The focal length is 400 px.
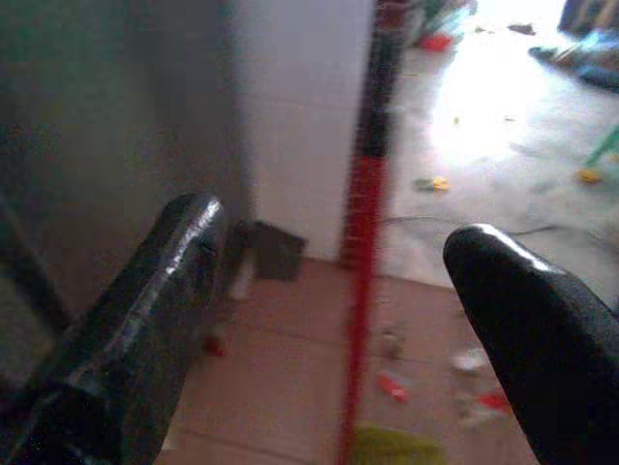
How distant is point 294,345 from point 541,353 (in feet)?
3.060

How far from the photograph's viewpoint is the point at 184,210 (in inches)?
3.48

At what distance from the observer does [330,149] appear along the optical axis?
957mm

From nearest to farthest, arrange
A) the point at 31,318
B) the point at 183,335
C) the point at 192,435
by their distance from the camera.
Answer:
the point at 183,335 < the point at 31,318 < the point at 192,435

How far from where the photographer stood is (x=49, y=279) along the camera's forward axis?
16.41 inches

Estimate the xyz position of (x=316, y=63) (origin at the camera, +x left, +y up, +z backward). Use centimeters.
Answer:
(-0.8, 36.3, -85.2)

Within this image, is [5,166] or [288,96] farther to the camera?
[288,96]

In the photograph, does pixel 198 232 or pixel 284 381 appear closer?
pixel 198 232

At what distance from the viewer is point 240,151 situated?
3.114ft

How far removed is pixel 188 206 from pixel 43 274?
411mm

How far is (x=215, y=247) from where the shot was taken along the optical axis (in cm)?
9.1

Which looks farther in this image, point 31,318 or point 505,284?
point 31,318

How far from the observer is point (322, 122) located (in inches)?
36.33

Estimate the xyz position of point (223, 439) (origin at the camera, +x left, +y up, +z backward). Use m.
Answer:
(0.184, -0.431, -0.807)

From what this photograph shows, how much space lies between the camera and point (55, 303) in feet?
1.439

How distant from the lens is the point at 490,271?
0.282 feet

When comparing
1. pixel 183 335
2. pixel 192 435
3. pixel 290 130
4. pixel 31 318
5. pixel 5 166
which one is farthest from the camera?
pixel 290 130

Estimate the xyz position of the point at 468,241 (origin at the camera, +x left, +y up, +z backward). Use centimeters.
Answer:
(-3.9, -0.3, -9.7)

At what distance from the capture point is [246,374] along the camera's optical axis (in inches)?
35.45

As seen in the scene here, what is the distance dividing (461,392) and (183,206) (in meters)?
0.968

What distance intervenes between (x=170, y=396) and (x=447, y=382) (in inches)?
38.06

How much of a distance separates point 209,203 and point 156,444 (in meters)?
0.051

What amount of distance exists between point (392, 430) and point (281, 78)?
2.562 ft
